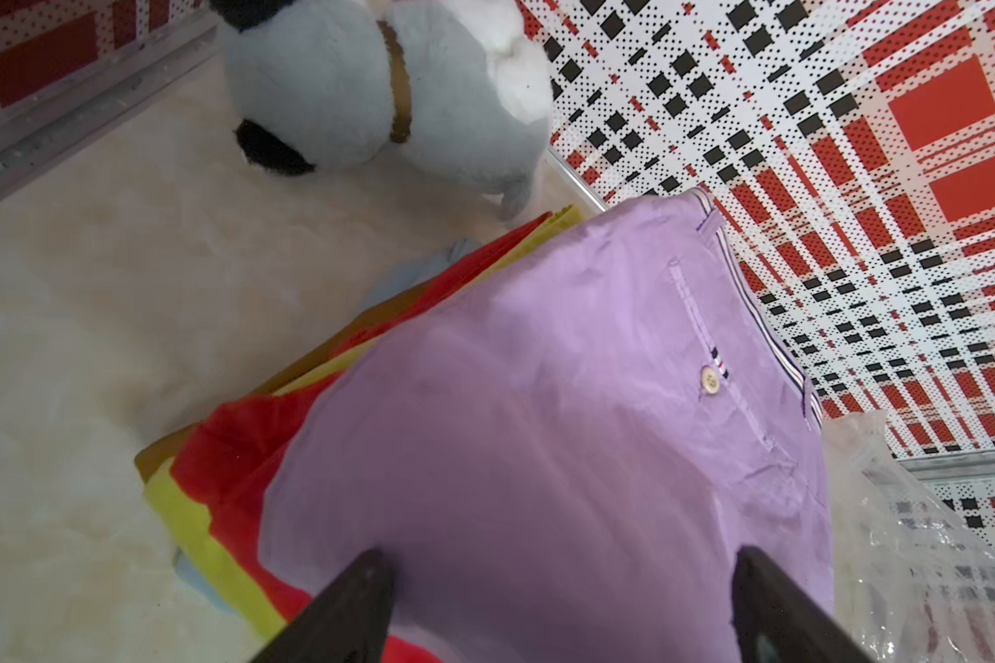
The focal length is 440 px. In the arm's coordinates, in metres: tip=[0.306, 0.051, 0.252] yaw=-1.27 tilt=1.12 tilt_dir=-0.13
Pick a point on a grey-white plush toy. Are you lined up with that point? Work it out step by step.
Grey-white plush toy: pixel (431, 79)
Spot straight below the gripper: (288, 573)
Offset right in the picture ≈ -0.005 m (measured in the arm's xy plane; from this camera angle, the point appears right of the landing spot)
Offset up in the picture ≈ 0.300 m
Picture right, in the arm's axes = (cos(yaw), sin(yaw)) = (cos(-1.27), sin(-1.27)) = (0.296, -0.955)
Picture up, in the arm's axes = (-sin(yaw), cos(yaw)) = (0.955, 0.296)
Move = offset right × picture right + offset up × picture up = -0.005 × (0.296, -0.955) + 0.300 × (0.955, 0.296) = (0.285, 0.094) m
New position = tip + move = (0.306, 0.051) + (0.285, 0.094) = (0.591, 0.145) m
Distance to move = √(0.285² + 0.094²) = 0.300 m
Lined up (within 0.02 m)? 0.300 ≥ 0.02, so no
